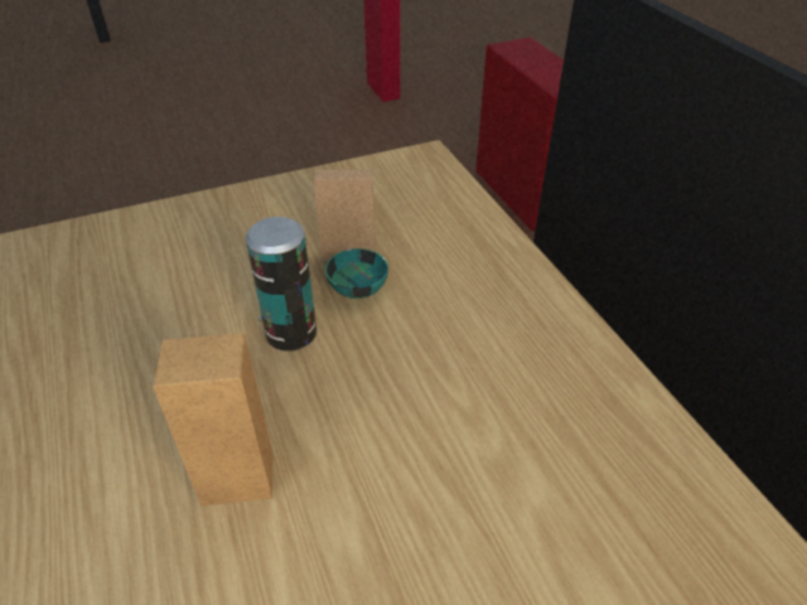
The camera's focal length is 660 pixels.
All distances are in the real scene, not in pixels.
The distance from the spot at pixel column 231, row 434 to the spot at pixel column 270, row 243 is 17.7 centimeters.
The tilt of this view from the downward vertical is 47 degrees.
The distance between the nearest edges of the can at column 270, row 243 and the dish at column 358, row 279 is 4.2 centimeters.
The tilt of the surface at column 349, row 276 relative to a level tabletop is 0 degrees.
